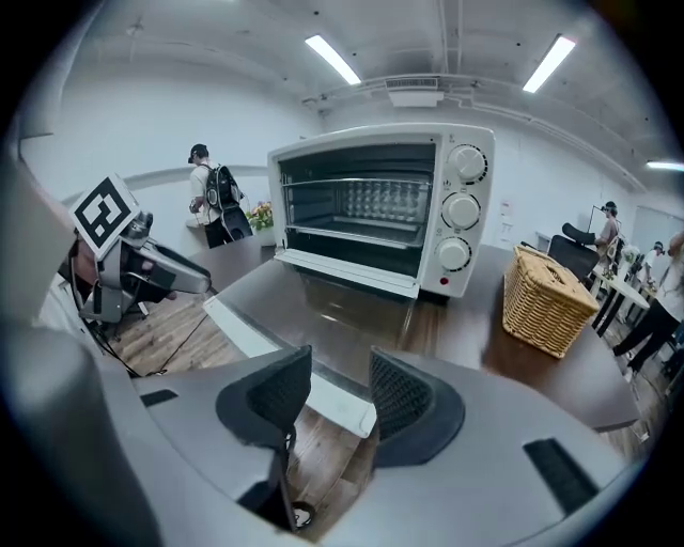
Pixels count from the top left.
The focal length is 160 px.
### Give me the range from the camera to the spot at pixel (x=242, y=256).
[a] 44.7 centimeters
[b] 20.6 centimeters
a

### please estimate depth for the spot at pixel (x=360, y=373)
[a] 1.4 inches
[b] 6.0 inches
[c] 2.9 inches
b

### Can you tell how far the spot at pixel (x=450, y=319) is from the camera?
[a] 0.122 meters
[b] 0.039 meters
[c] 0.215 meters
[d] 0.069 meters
c

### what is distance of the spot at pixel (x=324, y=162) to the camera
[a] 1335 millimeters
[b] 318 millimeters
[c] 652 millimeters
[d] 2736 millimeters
b

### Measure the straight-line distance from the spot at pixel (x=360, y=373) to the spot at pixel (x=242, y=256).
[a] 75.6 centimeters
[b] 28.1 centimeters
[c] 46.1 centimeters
c

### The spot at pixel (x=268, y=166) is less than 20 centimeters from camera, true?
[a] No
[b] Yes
a

